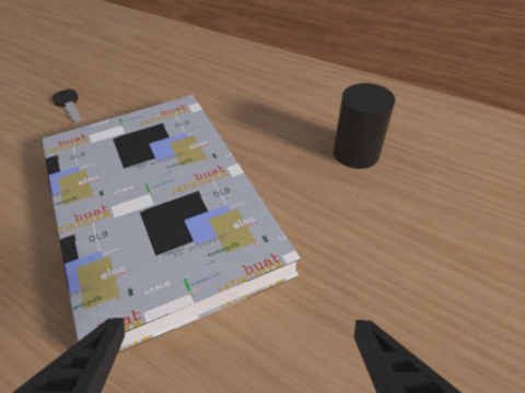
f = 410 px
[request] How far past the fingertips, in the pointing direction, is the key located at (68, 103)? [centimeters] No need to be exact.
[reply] roughly 28 cm
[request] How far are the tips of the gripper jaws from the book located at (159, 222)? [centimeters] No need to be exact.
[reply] roughly 14 cm
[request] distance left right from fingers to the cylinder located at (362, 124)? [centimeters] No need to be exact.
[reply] right 9 cm
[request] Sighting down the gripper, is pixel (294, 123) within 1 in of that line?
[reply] no
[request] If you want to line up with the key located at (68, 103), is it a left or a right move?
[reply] left
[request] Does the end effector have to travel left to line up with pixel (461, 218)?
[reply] no
